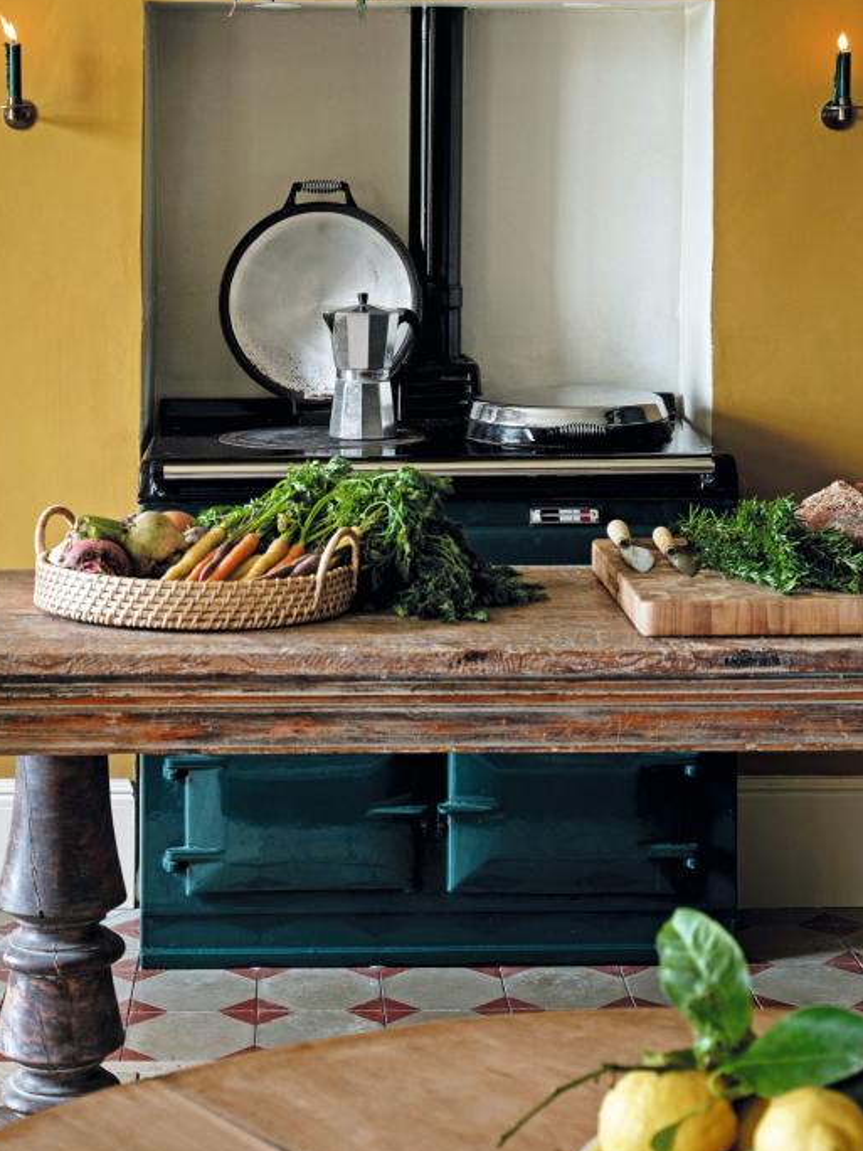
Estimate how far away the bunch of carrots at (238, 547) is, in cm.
274.6
